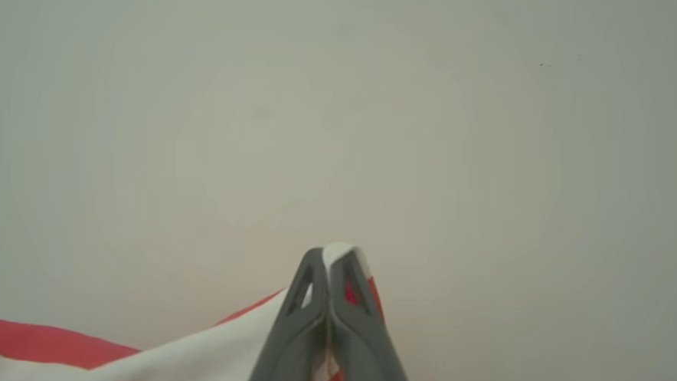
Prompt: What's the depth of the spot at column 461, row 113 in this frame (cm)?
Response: Approximately 26.3 centimeters

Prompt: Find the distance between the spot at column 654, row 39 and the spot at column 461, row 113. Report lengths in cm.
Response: Approximately 11.8 centimeters

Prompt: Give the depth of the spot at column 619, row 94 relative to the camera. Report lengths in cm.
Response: Approximately 23.9 centimeters

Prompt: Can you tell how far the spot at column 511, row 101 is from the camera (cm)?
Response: Approximately 25.3 centimeters

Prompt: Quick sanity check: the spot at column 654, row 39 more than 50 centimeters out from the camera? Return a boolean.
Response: False

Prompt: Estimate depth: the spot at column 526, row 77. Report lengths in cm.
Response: Approximately 25.0 centimeters

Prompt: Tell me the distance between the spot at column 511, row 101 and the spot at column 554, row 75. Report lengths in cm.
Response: Approximately 2.9 centimeters

